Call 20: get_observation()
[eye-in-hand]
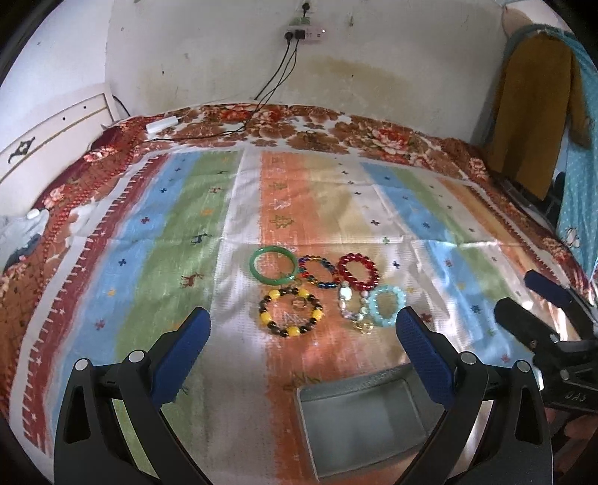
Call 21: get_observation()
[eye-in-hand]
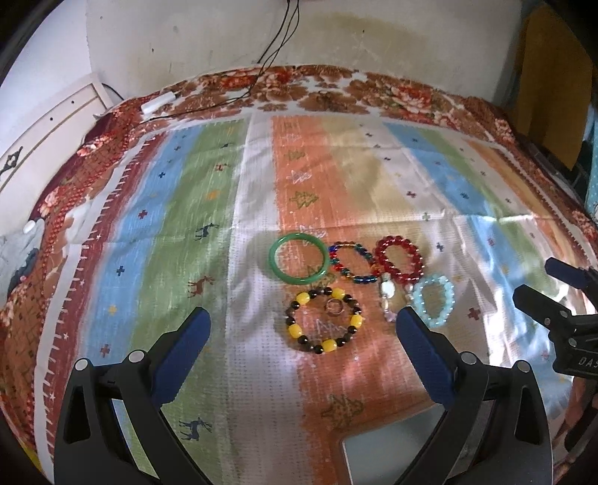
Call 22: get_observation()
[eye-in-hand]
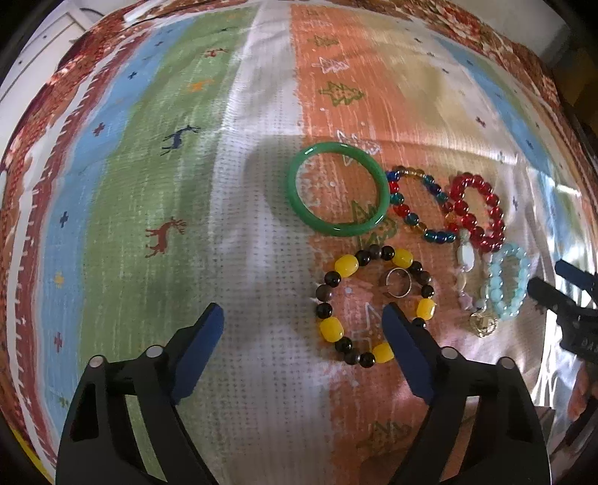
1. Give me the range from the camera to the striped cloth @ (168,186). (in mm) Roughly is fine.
roughly 143 mm
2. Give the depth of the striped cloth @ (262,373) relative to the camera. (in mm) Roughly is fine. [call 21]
roughly 192 mm
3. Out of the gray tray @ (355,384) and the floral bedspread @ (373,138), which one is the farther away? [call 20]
the floral bedspread
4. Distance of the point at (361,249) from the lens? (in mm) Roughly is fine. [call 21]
roughly 292 mm
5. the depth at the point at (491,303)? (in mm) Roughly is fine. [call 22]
roughly 139 mm
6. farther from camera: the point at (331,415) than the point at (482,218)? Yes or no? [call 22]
no
